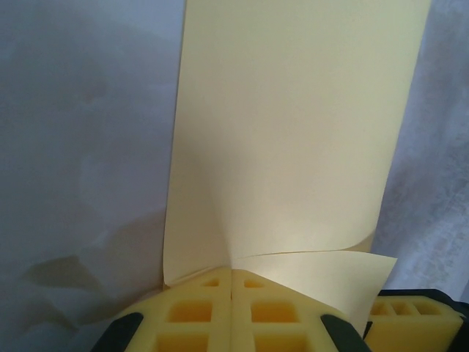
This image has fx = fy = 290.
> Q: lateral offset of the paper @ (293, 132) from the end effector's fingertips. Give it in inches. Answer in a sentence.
Relative to the jaws, the side-to-side position of the paper @ (293, 132) is 0.8in right.
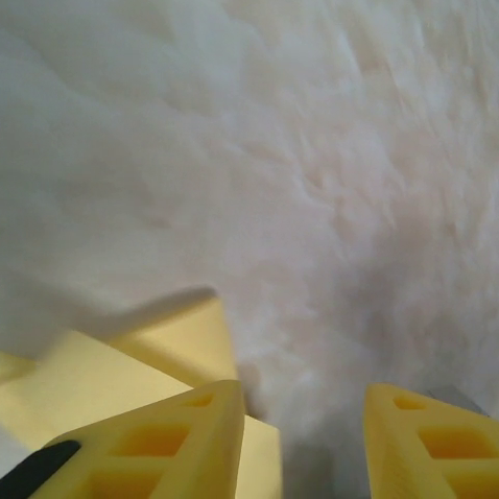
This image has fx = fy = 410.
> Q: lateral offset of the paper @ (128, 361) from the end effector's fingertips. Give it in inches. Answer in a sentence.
Relative to the jaws, the side-to-side position of the paper @ (128, 361) is 2.3in left.
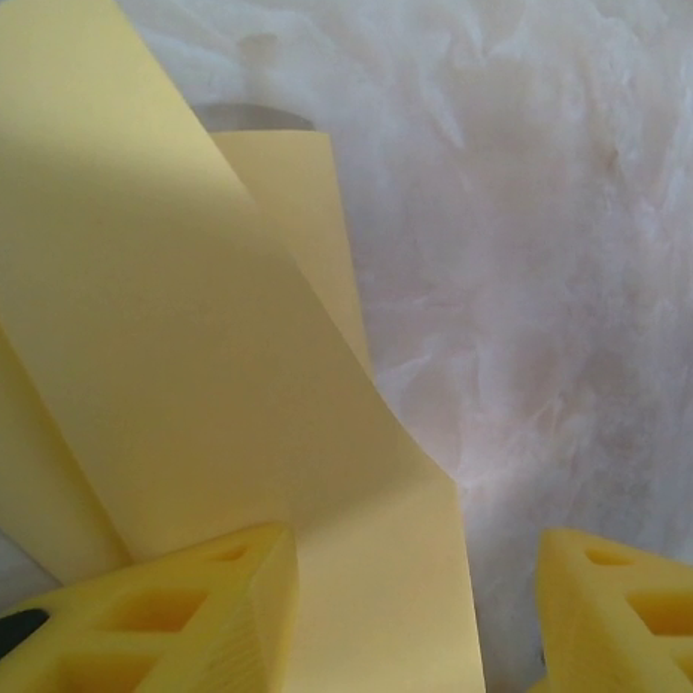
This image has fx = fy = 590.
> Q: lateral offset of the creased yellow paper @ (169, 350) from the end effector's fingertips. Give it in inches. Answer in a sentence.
Relative to the jaws, the side-to-side position of the creased yellow paper @ (169, 350) is 1.4in left.
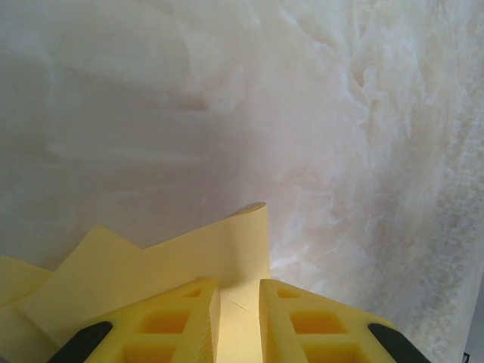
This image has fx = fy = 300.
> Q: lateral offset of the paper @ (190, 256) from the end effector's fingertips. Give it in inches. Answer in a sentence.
Relative to the jaws, the side-to-side position of the paper @ (190, 256) is 0.6in left.
